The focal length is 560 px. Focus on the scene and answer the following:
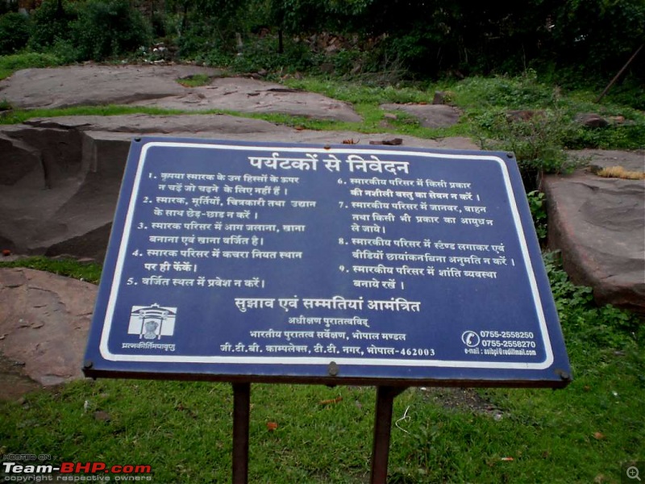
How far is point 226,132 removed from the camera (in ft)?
18.9

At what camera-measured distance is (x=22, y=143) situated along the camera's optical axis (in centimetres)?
523

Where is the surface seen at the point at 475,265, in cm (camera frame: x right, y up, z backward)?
(57, -9, -208)

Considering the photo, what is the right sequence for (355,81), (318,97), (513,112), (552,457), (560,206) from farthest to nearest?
(355,81)
(318,97)
(513,112)
(560,206)
(552,457)

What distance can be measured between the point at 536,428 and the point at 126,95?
6465 mm

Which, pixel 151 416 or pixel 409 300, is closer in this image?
pixel 409 300

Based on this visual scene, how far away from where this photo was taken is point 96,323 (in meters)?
1.86

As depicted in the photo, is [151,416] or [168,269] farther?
[151,416]

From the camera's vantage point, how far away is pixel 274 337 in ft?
6.13

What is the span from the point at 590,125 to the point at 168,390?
564cm

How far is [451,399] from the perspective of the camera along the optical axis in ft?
11.2

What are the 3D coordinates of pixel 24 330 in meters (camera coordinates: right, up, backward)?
(-1.94, -0.58, -3.67)

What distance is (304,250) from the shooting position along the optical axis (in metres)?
2.06

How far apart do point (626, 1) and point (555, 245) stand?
793cm

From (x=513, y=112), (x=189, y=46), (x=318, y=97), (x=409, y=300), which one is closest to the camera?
(x=409, y=300)

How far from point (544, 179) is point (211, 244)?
388 cm

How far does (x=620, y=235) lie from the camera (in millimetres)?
4305

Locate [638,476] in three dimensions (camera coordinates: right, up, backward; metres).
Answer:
(1.59, -1.18, -2.82)

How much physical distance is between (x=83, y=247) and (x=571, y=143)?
5.07 meters

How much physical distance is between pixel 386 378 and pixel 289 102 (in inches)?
249

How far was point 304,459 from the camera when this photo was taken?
289 cm

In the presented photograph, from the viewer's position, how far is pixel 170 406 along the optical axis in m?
3.22
